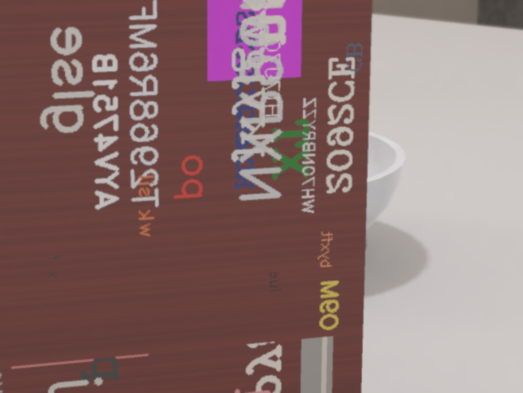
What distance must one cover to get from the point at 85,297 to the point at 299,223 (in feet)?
0.17

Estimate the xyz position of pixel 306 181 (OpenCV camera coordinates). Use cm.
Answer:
(1.0, -0.3, 35.1)

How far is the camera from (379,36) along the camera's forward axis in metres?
1.00

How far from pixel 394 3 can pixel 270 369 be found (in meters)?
4.81

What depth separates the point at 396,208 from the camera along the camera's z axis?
60.8 centimetres

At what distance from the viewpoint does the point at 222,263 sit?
0.35m

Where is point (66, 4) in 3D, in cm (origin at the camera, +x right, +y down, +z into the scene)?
(-4.1, -4.0, 32.6)

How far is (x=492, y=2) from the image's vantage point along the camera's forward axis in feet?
17.21

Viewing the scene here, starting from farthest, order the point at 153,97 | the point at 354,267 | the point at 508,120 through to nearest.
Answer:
1. the point at 508,120
2. the point at 354,267
3. the point at 153,97

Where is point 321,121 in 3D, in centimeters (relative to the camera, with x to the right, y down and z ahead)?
(1.3, -1.7, 34.9)

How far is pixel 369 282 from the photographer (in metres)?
0.52

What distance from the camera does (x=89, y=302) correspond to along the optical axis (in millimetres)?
344

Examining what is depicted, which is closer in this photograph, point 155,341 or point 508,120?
point 155,341

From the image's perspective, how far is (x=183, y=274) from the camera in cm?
34.9

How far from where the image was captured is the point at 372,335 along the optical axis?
47.1 cm

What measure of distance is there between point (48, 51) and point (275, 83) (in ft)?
0.17

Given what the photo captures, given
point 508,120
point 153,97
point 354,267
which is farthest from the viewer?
point 508,120

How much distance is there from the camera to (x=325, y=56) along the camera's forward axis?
1.132 feet

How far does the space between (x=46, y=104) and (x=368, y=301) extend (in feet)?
0.64

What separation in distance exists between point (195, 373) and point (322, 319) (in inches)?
1.26

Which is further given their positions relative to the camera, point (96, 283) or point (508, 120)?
point (508, 120)

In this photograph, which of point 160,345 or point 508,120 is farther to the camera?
point 508,120

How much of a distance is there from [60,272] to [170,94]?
0.05m
